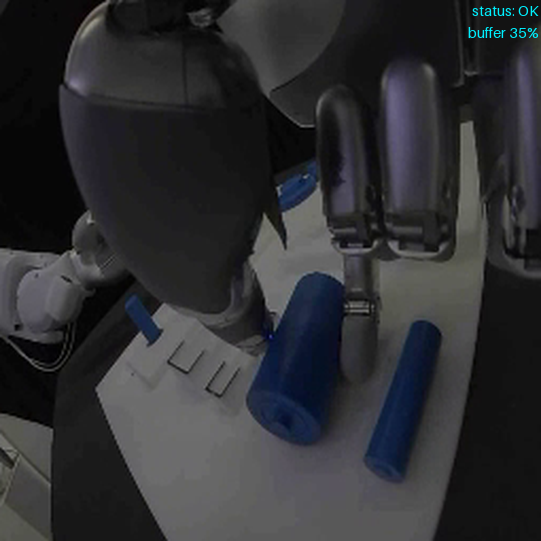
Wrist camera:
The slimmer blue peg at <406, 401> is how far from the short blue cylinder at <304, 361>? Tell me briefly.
3.9 cm

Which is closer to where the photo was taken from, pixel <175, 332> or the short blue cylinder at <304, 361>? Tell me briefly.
The short blue cylinder at <304, 361>, it seems.

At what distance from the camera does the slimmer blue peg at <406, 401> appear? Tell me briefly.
I'd say 8.0 cm.

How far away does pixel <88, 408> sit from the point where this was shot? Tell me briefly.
That's 31.2 cm.

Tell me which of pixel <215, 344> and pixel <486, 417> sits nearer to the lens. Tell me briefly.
Pixel <486, 417> is nearer the lens.

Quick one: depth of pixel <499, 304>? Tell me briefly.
I'd estimate 9.8 cm.

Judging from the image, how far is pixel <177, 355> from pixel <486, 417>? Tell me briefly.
Estimated: 19.0 cm.

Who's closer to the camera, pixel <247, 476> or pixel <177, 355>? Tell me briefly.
pixel <247, 476>

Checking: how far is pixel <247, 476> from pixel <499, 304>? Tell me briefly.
12.9 cm or so.

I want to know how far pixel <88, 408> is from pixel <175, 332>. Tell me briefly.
My estimate is 17.0 cm.

